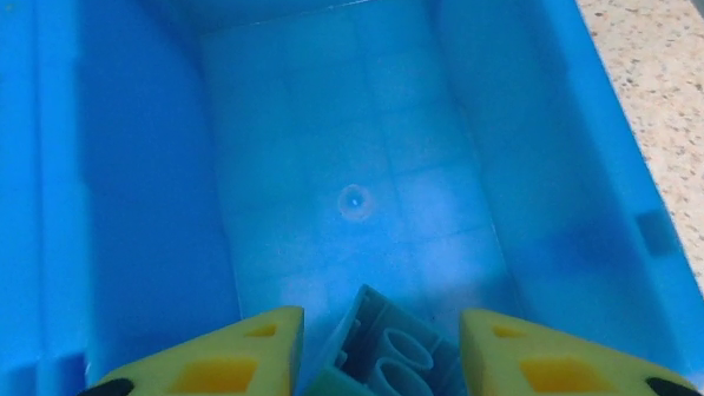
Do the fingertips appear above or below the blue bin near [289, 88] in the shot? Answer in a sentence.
In the shot, the fingertips are below the blue bin near [289, 88].

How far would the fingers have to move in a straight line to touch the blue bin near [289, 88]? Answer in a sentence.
From the fingertips, the distance to the blue bin near [289, 88] comes to 170 mm.

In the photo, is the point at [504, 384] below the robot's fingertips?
Yes.

